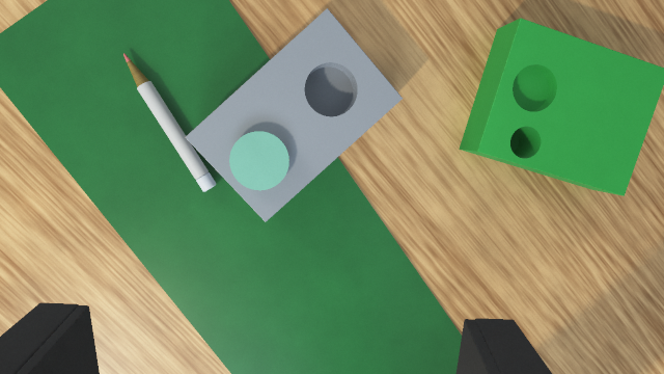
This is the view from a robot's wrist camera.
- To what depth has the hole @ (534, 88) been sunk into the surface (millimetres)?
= 13
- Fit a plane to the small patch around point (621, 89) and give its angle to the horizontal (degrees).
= 0
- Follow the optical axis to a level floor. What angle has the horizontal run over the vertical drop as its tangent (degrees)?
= 9
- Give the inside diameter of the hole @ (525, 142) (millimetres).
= 28
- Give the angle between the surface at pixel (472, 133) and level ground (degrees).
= 90
